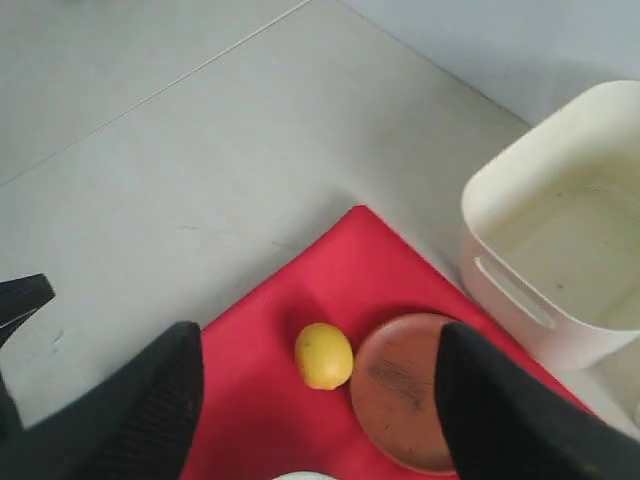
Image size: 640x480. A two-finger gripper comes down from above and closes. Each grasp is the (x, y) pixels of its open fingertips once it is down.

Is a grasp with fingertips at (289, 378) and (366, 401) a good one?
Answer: No

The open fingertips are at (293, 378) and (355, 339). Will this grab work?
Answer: Yes

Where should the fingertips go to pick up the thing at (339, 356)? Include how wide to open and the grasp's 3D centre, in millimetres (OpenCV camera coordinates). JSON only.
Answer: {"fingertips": [[291, 378], [358, 339]], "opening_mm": 77, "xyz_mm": [7, 140, 500]}

